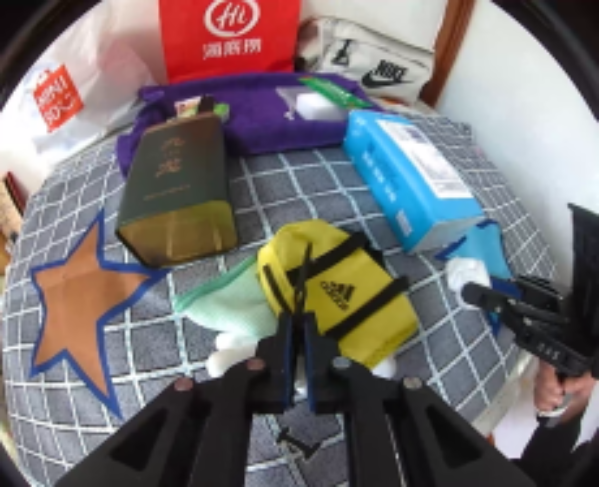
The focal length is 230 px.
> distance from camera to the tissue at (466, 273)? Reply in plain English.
About 152mm.
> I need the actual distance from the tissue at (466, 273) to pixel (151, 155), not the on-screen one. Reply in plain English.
About 267mm.
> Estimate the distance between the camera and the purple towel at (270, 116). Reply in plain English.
Roughly 271mm.
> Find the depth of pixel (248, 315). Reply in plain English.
The camera is 124mm from pixel (248, 315).
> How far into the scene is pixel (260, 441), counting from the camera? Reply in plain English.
It's roughly 112mm from the lens.
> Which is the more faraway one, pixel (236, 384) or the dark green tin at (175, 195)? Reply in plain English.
It's the dark green tin at (175, 195).
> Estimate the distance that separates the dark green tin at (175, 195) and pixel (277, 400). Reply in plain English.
roughly 118mm
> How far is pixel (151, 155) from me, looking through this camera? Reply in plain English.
135mm, roughly.
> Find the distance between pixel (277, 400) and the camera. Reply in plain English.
Around 63mm.
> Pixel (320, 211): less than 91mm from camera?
nope
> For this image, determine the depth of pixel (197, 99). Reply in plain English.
Estimated at 278mm.
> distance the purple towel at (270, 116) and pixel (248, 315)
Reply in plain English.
Roughly 272mm.
